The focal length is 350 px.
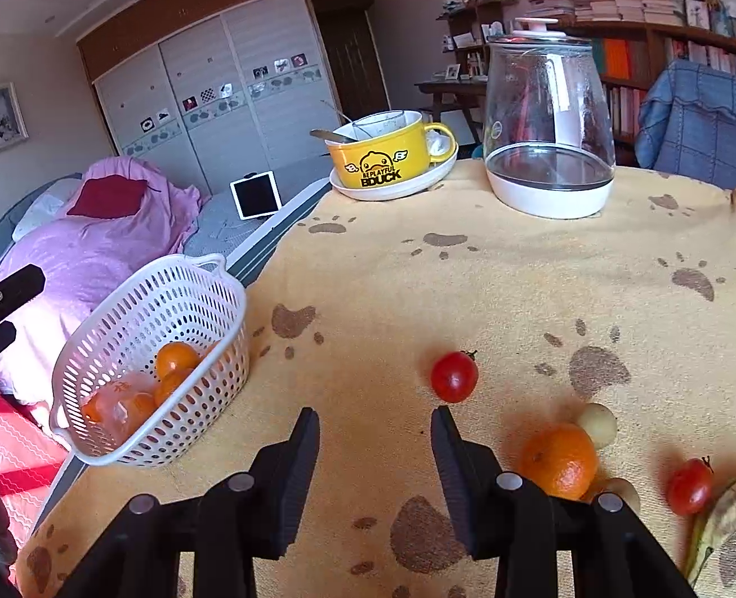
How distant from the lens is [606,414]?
0.451 ft

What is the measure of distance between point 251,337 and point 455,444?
0.766 feet

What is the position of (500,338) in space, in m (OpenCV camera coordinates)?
(0.089, 0.025, 0.219)

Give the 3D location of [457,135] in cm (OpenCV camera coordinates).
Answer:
(76.5, -143.7, 271.6)

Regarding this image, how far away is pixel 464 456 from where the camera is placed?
0.266 feet

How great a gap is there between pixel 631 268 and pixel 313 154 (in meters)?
3.555

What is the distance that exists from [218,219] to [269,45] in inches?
90.17

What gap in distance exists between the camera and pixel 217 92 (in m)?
2.797

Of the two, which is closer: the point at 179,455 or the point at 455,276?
the point at 179,455

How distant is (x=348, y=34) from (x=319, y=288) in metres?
5.488

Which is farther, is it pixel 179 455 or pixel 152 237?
pixel 152 237

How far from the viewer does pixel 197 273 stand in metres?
0.259

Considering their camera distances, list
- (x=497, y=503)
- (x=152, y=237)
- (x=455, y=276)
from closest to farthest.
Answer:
(x=497, y=503) < (x=455, y=276) < (x=152, y=237)

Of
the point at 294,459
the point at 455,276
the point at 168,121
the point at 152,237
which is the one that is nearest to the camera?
the point at 294,459

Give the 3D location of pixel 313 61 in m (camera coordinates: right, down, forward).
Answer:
(-0.541, -2.377, 2.829)

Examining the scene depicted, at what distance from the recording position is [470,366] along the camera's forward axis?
18.4 centimetres

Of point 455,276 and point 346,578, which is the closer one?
point 346,578

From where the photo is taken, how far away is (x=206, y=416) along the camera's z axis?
20.7 cm

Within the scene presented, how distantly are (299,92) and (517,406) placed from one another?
361.6 centimetres

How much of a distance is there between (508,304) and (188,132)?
147.65 inches

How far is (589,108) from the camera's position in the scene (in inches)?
9.68

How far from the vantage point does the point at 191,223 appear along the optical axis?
1799mm

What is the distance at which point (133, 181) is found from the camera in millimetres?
1637
